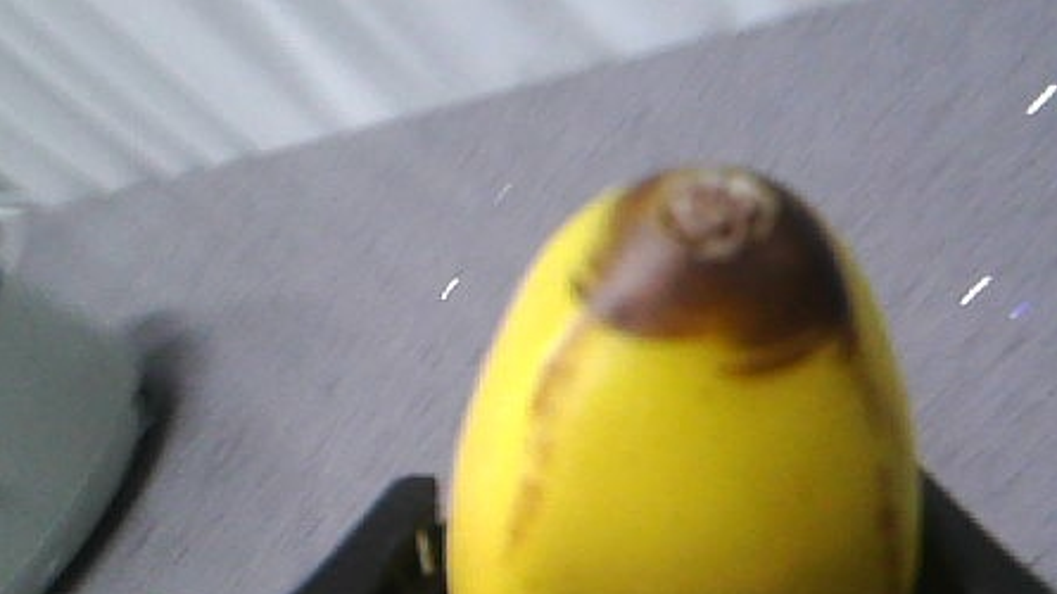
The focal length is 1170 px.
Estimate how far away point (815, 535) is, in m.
0.080
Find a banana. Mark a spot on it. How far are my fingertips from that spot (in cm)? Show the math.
Where the fingertips would meet: at (664, 557), depth ~ 11.7 cm
Banana: at (680, 514), depth ~ 7.7 cm
Forward = object depth - fingertip depth = 7.7 - 11.7 = -4.0 cm
Right of the fingertips ~ 0.0 cm
Down from the fingertips ~ -1.4 cm
Distance = sqrt(forward**2 + right**2 + down**2) = sqrt((-4.0)**2 + 0.0**2 + (-1.4)**2) = 4.2 cm
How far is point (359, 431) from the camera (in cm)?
65.1
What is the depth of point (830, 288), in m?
0.081
